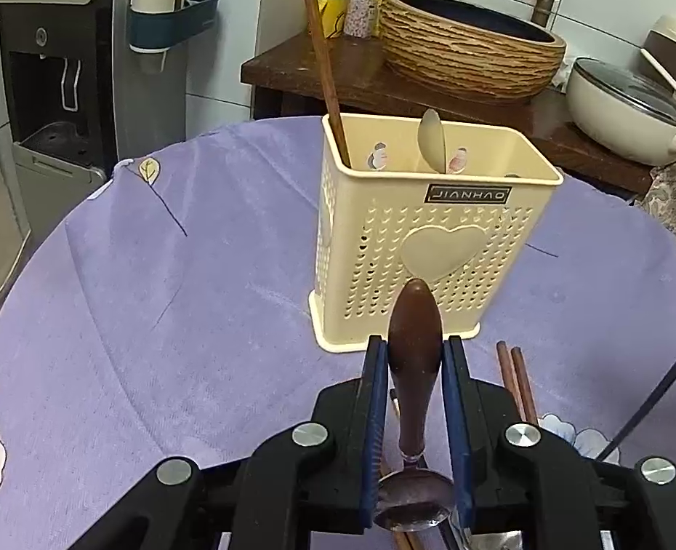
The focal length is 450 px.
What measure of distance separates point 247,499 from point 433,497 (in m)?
0.084

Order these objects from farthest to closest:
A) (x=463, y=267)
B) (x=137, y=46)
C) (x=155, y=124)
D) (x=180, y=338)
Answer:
1. (x=155, y=124)
2. (x=137, y=46)
3. (x=180, y=338)
4. (x=463, y=267)

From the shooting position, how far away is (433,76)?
72.7 centimetres

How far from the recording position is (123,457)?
0.245 meters

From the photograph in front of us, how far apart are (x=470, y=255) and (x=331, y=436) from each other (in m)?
0.220

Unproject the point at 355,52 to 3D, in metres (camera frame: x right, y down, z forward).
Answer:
(0.025, -0.477, 0.883)

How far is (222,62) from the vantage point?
836 mm

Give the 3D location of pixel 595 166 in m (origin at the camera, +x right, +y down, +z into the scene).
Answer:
(0.452, -0.187, 0.678)

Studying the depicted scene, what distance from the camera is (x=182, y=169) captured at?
0.461 meters

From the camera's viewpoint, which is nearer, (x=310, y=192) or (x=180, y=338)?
(x=180, y=338)

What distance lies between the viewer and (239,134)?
1.700 ft

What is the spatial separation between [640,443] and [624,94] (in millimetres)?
600

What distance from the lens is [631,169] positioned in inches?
26.27

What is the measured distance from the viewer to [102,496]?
22.3 centimetres

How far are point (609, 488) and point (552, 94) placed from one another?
1049 millimetres

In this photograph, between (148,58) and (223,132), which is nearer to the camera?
(223,132)

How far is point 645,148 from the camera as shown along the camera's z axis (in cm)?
62.4
